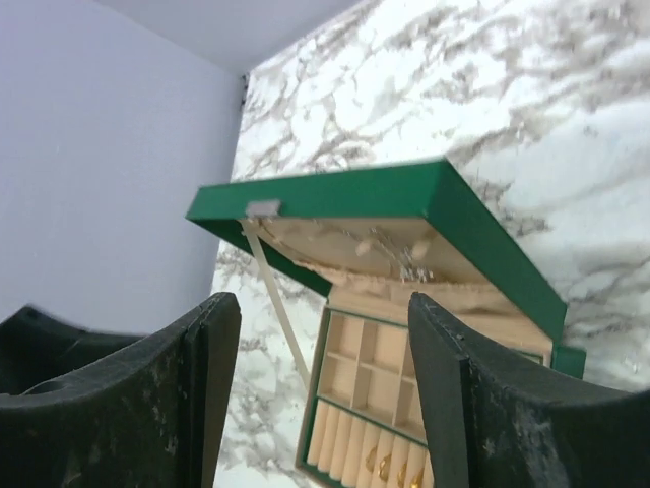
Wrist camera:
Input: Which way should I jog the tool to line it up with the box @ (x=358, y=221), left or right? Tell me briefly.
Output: Right.
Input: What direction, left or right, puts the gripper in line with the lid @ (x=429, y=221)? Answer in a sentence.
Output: I'm going with right.
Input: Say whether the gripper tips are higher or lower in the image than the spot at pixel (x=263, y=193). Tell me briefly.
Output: In the image, the gripper tips appear lower than the spot at pixel (x=263, y=193).
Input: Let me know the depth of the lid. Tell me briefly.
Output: Depth: 18.3 cm.
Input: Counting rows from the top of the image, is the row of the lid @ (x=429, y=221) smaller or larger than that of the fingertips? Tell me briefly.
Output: The row number is smaller for the lid @ (x=429, y=221).
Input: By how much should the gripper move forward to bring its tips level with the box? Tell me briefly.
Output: About 6.6 cm.
